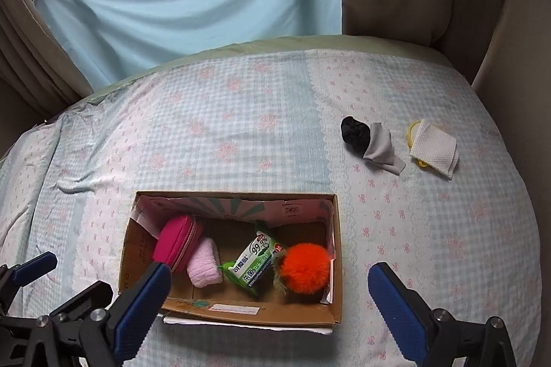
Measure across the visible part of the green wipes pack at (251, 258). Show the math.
Actual size ≈ 9.2 cm
Endpoints: (236, 284), (267, 233)
Apparent size = √((267 - 236)² + (284 - 233)²) = 60 px
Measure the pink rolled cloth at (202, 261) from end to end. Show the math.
Actual size ≈ 7.2 cm
Endpoints: (199, 242), (207, 286)
Apparent size = √((207 - 199)² + (286 - 242)²) = 45 px
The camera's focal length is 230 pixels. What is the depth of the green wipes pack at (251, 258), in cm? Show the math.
Distance from the camera = focal length · actual size / apparent size = 230 · 9.2 / 60 = 35.3 cm
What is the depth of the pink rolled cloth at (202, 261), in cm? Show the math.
Distance from the camera = focal length · actual size / apparent size = 230 · 7.2 / 45 = 36.8 cm
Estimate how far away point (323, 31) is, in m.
0.776
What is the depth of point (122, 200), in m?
0.476
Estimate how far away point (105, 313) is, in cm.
6.5
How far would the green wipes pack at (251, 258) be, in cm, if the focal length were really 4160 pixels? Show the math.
Distance from the camera = focal length · actual size / apparent size = 4160 · 9.2 / 60 = 637.9 cm
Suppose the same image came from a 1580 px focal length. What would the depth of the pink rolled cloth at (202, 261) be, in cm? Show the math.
Distance from the camera = focal length · actual size / apparent size = 1580 · 7.2 / 45 = 252.8 cm
